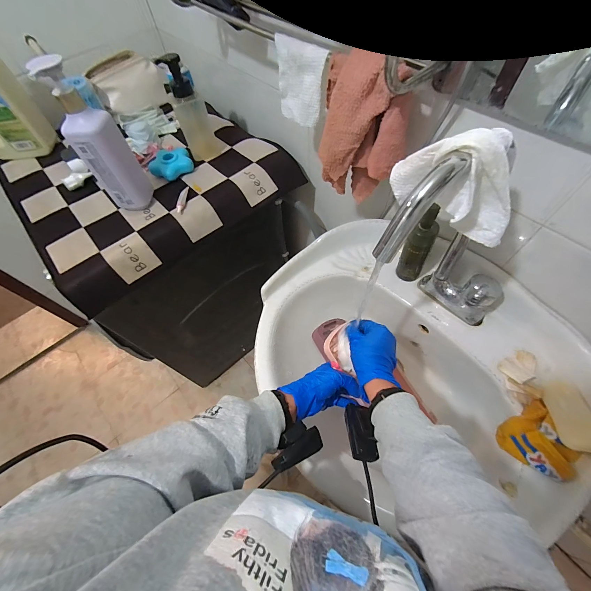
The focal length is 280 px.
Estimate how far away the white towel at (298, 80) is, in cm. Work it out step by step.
Edges: (302, 41), (290, 119)
Actual span: about 13.1 cm
Apparent span = sqrt((302 - 290)^2 + (119 - 41)^2) = 79 px
Distance from the camera = focal length * actual span / apparent span = 280 * 13.1 / 79 = 46.4 cm
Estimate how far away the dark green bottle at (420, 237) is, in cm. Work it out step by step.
Edges: (437, 204), (402, 280)
Actual span: about 15.2 cm
Apparent span = sqrt((437 - 402)^2 + (280 - 204)^2) = 84 px
Distance from the camera = focal length * actual span / apparent span = 280 * 15.2 / 84 = 50.7 cm
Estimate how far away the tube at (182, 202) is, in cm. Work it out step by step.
Edges: (186, 187), (179, 213)
Actual span: about 6.1 cm
Apparent span = sqrt((186 - 179)^2 + (213 - 187)^2) = 27 px
Distance from the camera = focal length * actual span / apparent span = 280 * 6.1 / 27 = 63.3 cm
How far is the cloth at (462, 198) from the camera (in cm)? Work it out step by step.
Edges: (389, 182), (509, 182)
Actual span: about 12.5 cm
Apparent span = 509 - 389 = 120 px
Distance from the camera = focal length * actual span / apparent span = 280 * 12.5 / 120 = 29.2 cm
